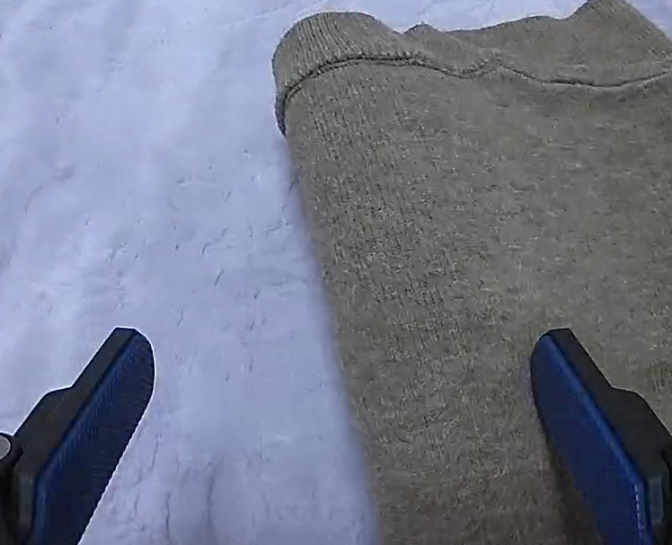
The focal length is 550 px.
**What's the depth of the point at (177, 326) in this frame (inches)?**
7.4 in

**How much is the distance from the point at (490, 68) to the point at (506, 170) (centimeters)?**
5.0 cm

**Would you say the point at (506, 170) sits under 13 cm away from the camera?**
no

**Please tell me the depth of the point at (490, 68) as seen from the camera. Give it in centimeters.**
18.9 cm

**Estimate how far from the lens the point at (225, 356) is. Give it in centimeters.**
18.3 cm

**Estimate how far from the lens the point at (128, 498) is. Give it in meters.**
0.164 m

